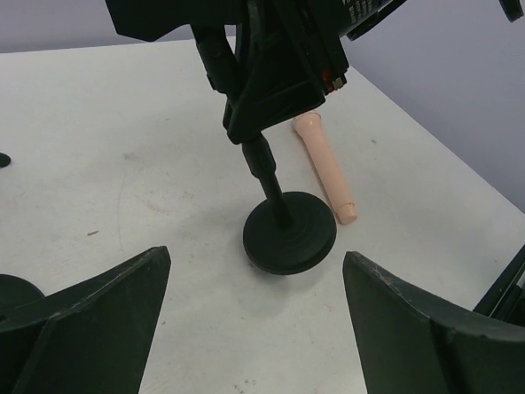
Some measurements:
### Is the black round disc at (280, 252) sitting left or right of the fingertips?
right

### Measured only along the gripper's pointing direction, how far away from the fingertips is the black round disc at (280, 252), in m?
0.128

